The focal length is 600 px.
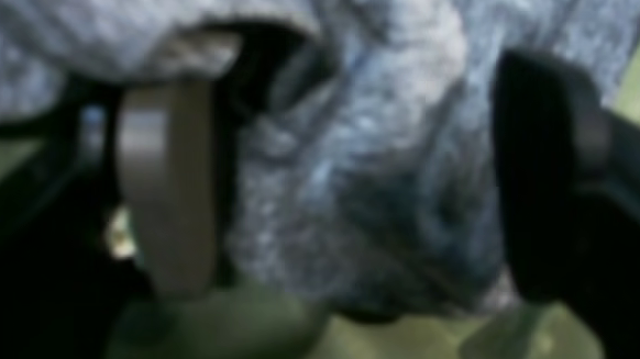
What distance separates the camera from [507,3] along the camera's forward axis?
0.493ft

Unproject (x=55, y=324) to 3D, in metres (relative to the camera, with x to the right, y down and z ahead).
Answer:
(-0.033, 0.018, 0.080)

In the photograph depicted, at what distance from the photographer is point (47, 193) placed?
7.6 centimetres

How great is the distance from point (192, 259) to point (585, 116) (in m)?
0.057

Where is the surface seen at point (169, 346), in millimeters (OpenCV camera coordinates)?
(-30, 33, 128)

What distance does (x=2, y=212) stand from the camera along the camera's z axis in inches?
2.86

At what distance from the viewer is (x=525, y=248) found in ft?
0.295

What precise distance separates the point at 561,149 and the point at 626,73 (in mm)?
124

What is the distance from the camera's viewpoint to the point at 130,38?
8.1 cm

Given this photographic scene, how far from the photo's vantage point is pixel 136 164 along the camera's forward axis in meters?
0.079

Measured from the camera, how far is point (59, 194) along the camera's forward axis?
0.250 feet

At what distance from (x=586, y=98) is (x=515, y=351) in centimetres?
10.3

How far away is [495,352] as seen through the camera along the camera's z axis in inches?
6.34

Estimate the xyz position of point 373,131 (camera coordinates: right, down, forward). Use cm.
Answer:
(0.8, -0.8, 9.2)

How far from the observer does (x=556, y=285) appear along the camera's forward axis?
0.281 feet
